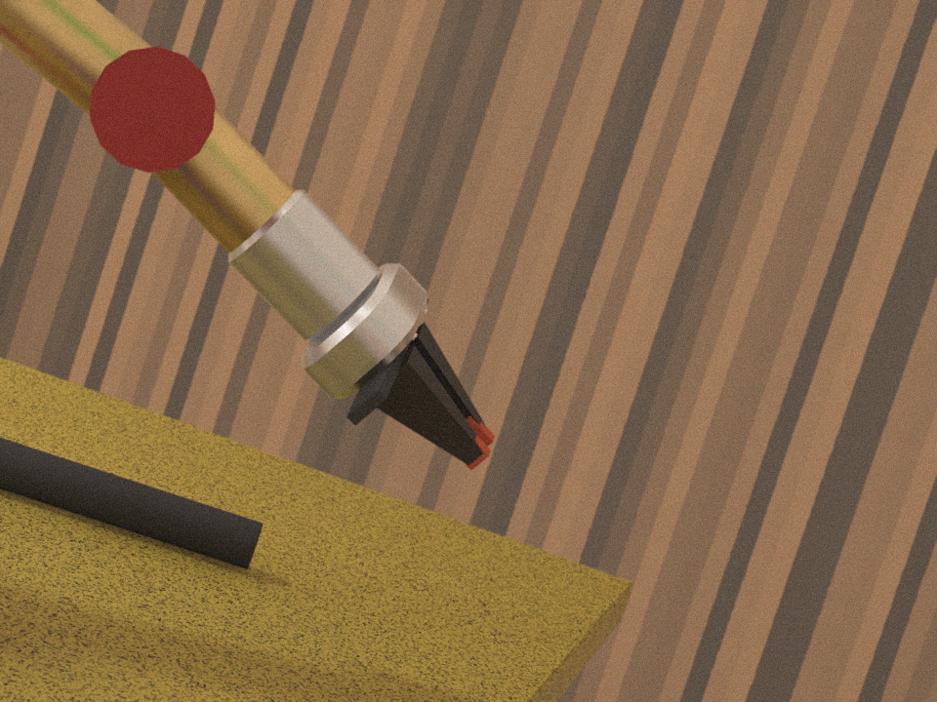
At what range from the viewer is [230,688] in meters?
0.99

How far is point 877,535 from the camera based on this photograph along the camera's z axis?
3.52m

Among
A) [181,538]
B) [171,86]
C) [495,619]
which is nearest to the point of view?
[171,86]

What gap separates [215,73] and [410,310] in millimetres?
2906

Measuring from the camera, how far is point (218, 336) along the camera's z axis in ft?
12.82

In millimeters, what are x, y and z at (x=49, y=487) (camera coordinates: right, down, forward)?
(-212, 69, 1216)

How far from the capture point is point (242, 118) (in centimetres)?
390.8

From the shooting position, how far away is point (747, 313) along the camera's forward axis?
3598mm

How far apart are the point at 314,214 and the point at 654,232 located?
2.60 metres

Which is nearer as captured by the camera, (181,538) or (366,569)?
(181,538)

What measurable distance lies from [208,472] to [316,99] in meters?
2.42

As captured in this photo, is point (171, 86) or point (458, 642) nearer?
point (171, 86)

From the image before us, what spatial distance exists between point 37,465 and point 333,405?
8.578ft

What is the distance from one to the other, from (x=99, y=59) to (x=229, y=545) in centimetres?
28.3

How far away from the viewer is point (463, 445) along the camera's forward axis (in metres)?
1.10

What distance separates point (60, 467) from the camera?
1.22m

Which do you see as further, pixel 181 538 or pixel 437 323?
pixel 437 323

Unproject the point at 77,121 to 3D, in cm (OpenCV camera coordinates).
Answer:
(-65.3, -38.4, 401.6)

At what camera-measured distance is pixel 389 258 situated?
3806 mm

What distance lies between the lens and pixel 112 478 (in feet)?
4.01

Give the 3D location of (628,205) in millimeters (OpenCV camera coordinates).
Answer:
(244, -223, 3670)

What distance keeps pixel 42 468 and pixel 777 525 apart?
2455mm

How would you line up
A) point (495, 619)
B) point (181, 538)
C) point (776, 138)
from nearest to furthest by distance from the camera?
point (181, 538) → point (495, 619) → point (776, 138)
